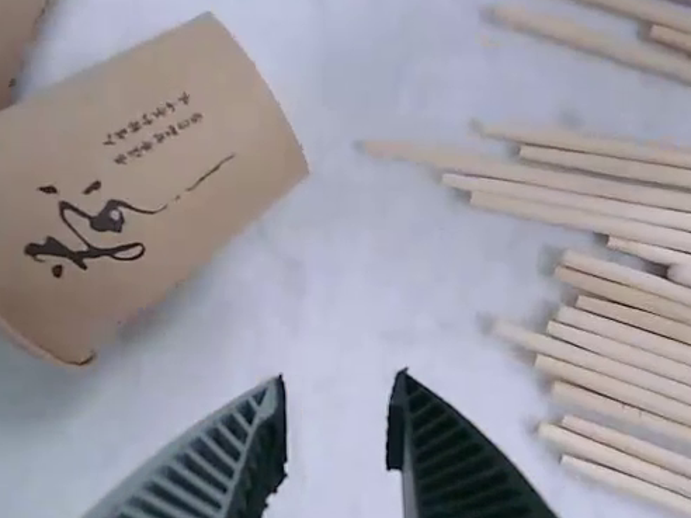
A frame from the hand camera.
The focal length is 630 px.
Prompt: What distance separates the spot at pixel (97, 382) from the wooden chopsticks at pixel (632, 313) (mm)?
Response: approximately 168 mm

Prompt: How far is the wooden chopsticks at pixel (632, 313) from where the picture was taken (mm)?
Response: approximately 187 mm

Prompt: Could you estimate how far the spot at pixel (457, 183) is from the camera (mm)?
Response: approximately 198 mm

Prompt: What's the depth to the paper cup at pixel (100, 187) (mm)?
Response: approximately 147 mm

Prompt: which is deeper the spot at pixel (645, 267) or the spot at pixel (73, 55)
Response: the spot at pixel (73, 55)

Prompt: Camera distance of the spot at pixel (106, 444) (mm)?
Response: approximately 204 mm

